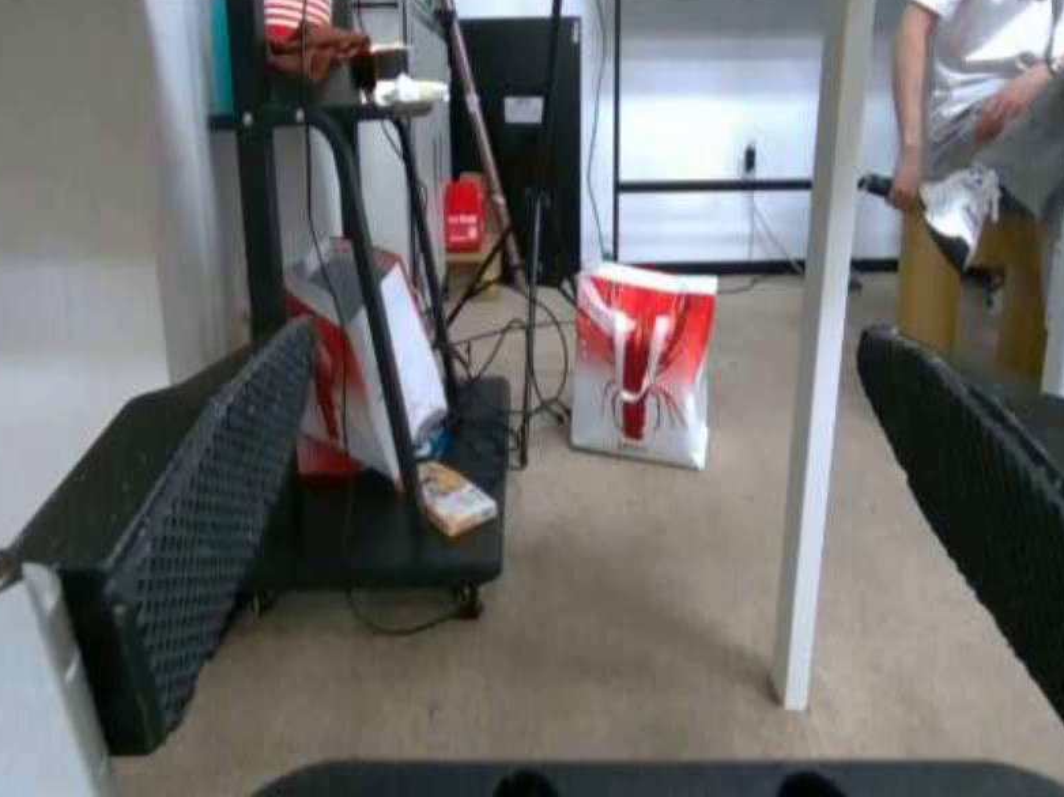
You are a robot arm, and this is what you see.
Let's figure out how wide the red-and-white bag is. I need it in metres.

0.29

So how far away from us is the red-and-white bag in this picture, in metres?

1.40

